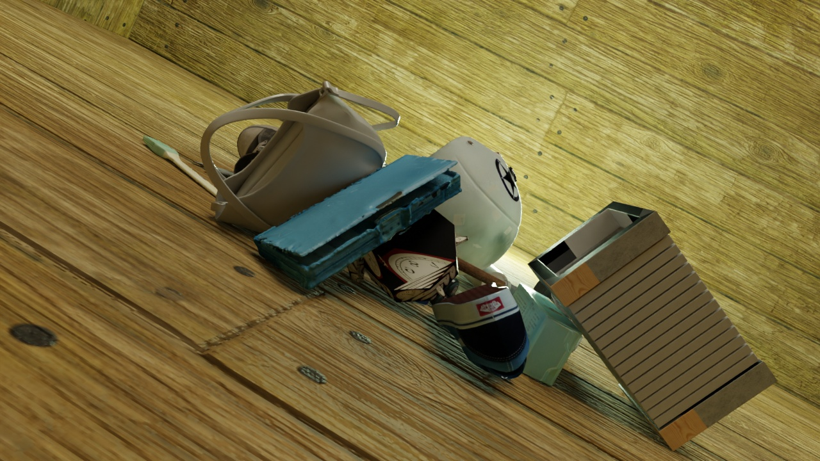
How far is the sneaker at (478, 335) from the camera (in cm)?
65.6
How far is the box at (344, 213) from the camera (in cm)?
63.2
